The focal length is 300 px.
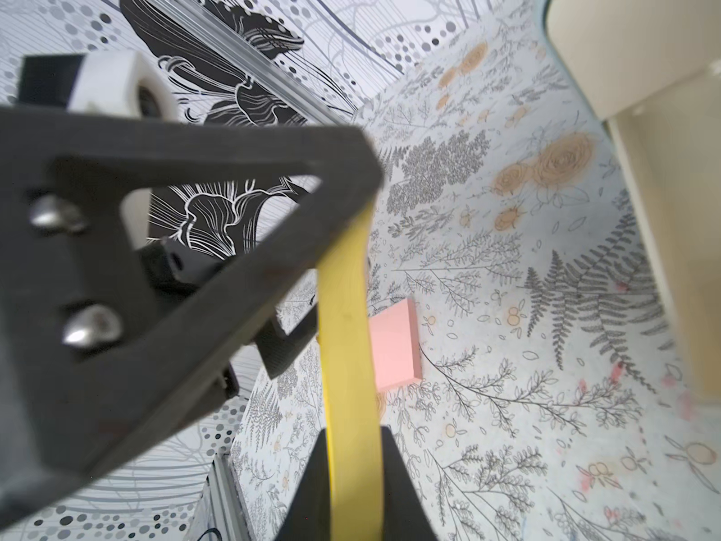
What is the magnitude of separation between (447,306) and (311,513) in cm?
24.1

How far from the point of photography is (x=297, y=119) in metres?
0.688

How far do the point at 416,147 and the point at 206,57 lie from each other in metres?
0.472

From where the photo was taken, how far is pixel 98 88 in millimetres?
111

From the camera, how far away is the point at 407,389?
28.8 centimetres

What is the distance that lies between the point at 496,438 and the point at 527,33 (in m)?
0.365

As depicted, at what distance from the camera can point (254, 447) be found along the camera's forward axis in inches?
19.69

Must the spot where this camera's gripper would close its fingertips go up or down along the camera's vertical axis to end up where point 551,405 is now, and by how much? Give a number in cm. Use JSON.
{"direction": "down", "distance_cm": 2.8}

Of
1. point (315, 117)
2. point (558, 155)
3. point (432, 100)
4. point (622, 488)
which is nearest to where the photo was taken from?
point (622, 488)

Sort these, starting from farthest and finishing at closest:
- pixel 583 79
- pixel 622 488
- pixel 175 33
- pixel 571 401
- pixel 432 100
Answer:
pixel 175 33
pixel 432 100
pixel 571 401
pixel 622 488
pixel 583 79

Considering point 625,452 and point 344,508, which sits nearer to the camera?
point 344,508

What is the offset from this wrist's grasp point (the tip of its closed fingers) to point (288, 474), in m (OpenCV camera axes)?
(-0.094, 0.199, 0.301)

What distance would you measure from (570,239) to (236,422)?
68.8cm

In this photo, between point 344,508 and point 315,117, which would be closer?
point 344,508

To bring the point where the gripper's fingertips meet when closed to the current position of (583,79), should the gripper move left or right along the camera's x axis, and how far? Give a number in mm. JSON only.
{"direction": "right", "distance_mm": 74}

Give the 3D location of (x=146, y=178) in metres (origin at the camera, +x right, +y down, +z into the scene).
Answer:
(-0.048, -0.019, 0.066)

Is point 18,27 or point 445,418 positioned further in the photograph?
point 18,27

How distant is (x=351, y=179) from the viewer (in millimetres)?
71

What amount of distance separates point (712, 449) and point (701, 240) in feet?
0.299

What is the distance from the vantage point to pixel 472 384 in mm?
237

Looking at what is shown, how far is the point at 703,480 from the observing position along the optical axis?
0.450ft

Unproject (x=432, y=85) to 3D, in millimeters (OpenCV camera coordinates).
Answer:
(103, -249, 440)

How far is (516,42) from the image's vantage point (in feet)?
1.078

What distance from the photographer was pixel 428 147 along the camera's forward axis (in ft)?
1.299

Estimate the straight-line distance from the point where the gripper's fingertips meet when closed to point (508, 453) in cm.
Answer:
15.8

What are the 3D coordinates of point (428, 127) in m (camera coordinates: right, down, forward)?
(0.091, -0.180, 0.411)
